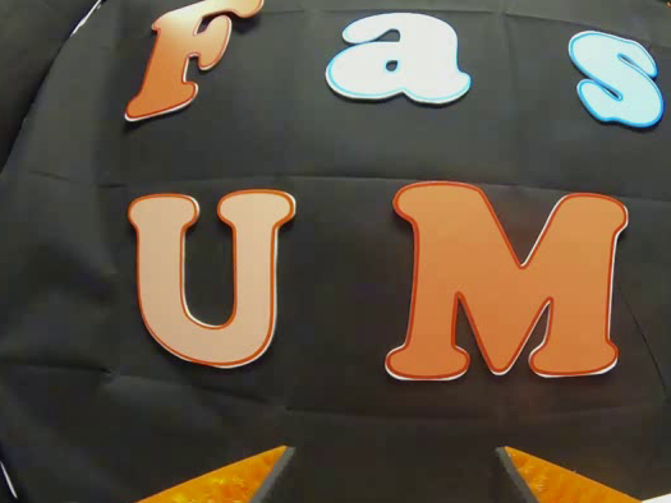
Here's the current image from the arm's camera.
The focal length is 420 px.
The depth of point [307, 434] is 61.0 centimetres.
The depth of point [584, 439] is 53.1 centimetres.
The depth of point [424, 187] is 58.6 centimetres.
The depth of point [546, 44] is 57.3 centimetres.
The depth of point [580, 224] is 54.4 centimetres.
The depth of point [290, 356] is 61.6 centimetres.
